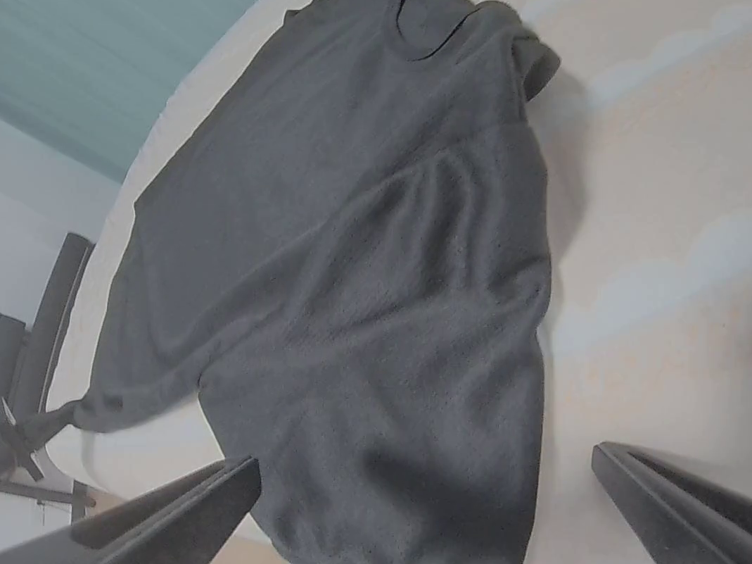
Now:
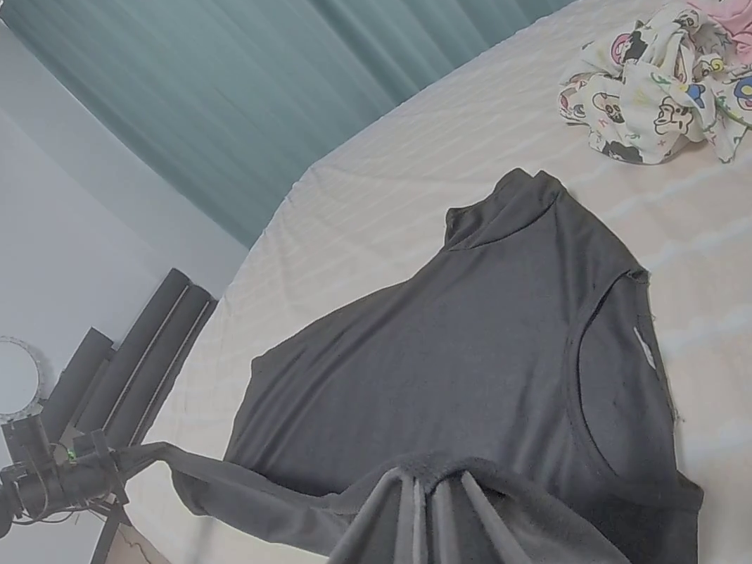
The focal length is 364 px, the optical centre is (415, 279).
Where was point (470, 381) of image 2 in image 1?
[288, 109]
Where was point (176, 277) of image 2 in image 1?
[74, 240]
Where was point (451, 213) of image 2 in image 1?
[284, 16]
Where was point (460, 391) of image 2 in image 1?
[278, 121]
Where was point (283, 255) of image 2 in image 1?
[155, 152]
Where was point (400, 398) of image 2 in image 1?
[230, 163]
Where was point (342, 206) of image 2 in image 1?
[204, 85]
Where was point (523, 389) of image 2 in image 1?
[331, 82]
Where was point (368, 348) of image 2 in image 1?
[210, 150]
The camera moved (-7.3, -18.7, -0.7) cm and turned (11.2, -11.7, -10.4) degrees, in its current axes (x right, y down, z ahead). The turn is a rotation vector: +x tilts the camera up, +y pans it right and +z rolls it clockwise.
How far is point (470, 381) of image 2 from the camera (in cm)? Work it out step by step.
In image 1: (288, 109)
Lens distortion: too large to triangulate
Estimated depth: about 32.1 cm
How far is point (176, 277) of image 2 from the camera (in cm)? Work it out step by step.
In image 1: (74, 240)
Lens distortion: too large to triangulate
Estimated depth: about 219.5 cm
